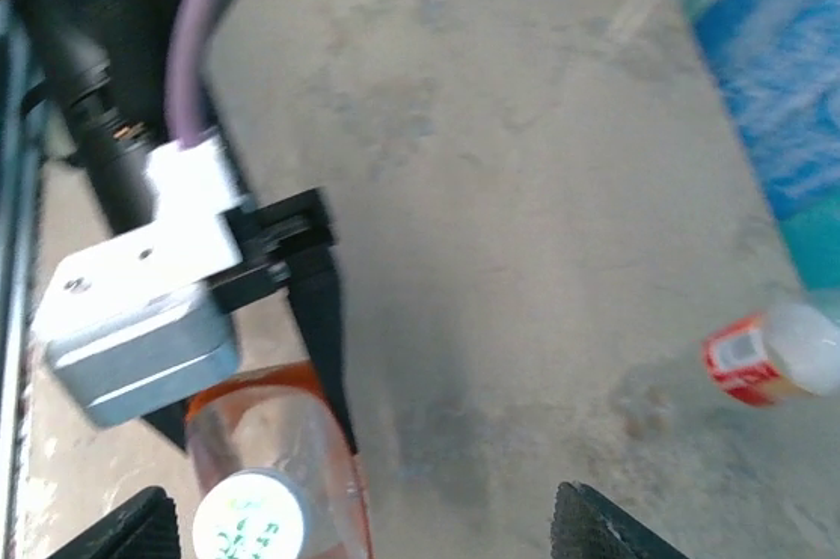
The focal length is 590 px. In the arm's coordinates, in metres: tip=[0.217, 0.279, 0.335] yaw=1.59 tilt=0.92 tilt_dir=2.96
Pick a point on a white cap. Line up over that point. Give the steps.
White cap: at (248, 522)
Going straight down, the gripper lands at: (306, 536)
Error right in the image ~ -0.015 m
Error up in the image ~ 0.003 m
Image right, in the arm's axes = (cos(yaw), sin(yaw)) = (cos(1.59), sin(1.59)) = (-0.019, 1.000)
Image up, in the arm's axes = (-sin(yaw), cos(yaw)) = (-1.000, -0.019)
Move = error right * image right + error up * image up = -0.015 * (-0.019, 1.000) + 0.003 * (-1.000, -0.019) = (-0.003, -0.015) m
Target = tip + move = (0.217, 0.279) + (-0.003, -0.015) = (0.214, 0.264) m
Distance to move = sqrt((-0.003)**2 + (-0.015)**2) = 0.015 m
Lined up to begin with (within 0.02 m)? 0.015 < 0.02, so yes
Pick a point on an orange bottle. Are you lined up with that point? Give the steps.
Orange bottle: at (282, 532)
Going straight down, the gripper lands at: (306, 536)
Error right in the image ~ -0.006 m
Error up in the image ~ 0.001 m
Image right, in the arm's axes = (cos(yaw), sin(yaw)) = (cos(1.59), sin(1.59)) = (-0.019, 1.000)
Image up, in the arm's axes = (-sin(yaw), cos(yaw)) = (-1.000, -0.019)
Move = error right * image right + error up * image up = -0.006 * (-0.019, 1.000) + 0.001 * (-1.000, -0.019) = (-0.001, -0.006) m
Target = tip + move = (0.217, 0.279) + (-0.001, -0.006) = (0.216, 0.273) m
Distance to move = sqrt((-0.001)**2 + (-0.006)**2) = 0.006 m
Lined up (within 0.02 m)? 0.006 < 0.02, so yes
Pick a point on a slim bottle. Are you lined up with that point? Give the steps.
Slim bottle: at (777, 356)
Going straight down, the gripper lands at: (306, 536)
Error right in the image ~ 0.288 m
Error up in the image ~ 0.104 m
Image right, in the arm's axes = (cos(yaw), sin(yaw)) = (cos(1.59), sin(1.59)) = (-0.019, 1.000)
Image up, in the arm's axes = (-sin(yaw), cos(yaw)) = (-1.000, -0.019)
Move = error right * image right + error up * image up = 0.288 * (-0.019, 1.000) + 0.104 * (-1.000, -0.019) = (-0.109, 0.286) m
Target = tip + move = (0.217, 0.279) + (-0.109, 0.286) = (0.108, 0.565) m
Distance to move = sqrt((-0.109)**2 + 0.286**2) = 0.306 m
Lined up (within 0.02 m)? 0.306 >= 0.02, so no
